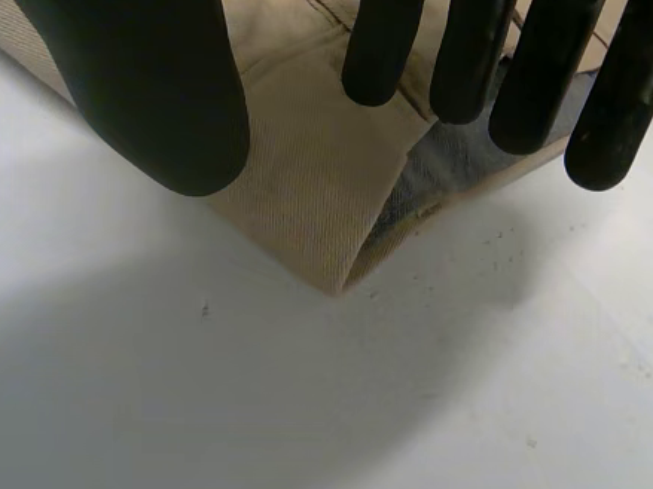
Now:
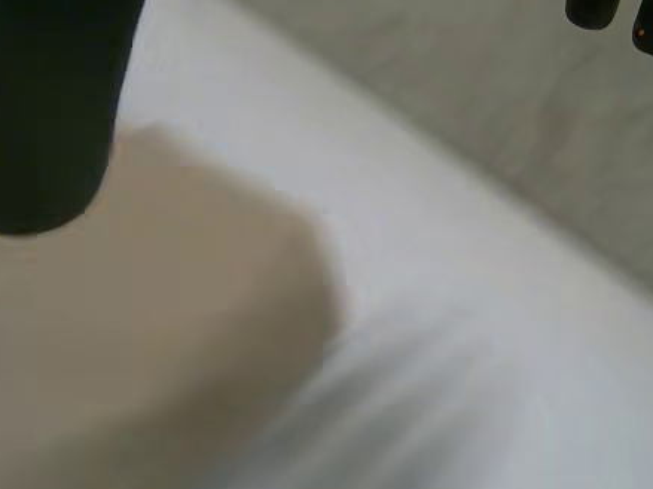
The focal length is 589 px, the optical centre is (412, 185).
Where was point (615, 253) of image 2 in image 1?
out of view
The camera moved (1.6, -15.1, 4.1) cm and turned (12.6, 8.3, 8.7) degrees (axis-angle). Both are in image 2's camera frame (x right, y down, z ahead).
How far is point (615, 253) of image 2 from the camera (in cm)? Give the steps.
Same point in image 1: out of view, so can't triangulate
Depth ~ 62.6 cm
